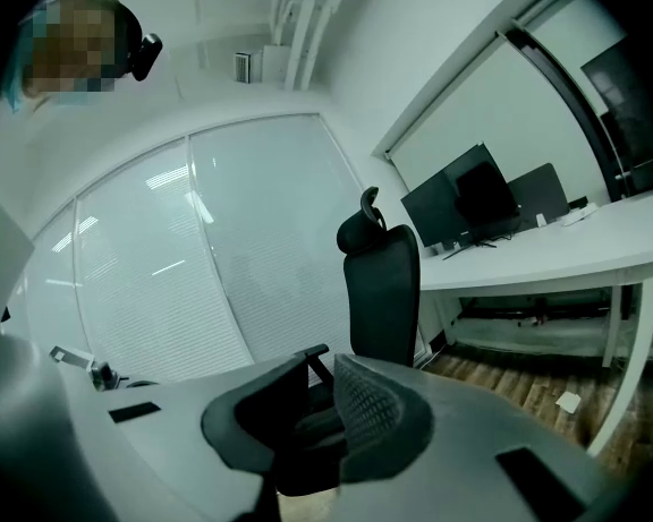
Input: What depth does the camera see the surface at (279, 321) at? Tell me briefly.
Output: It's about 99.6 cm away.
Input: closest to cam between the surface at (345, 140) and the surface at (261, 137)? Tell me briefly.
Output: Looks like the surface at (261, 137).
Input: does the surface at (417, 319) sit closer to the lens than the surface at (266, 334) does
Output: yes
Input: Camera-to-surface at (269, 176) range? Tell me briefly.
Output: I'd say 117.7 cm.
Input: So how far is the surface at (261, 137) from the surface at (345, 140)? Tell me briefly.
Output: Straight line: 78.1 cm.
Input: what depth is the surface at (298, 273) at
Tell me briefly.
Output: 109.6 cm, roughly.
Input: Quick check: how far is the surface at (266, 334) from the surface at (279, 321)? Tell me briefly.
Output: The distance is about 11.4 cm.
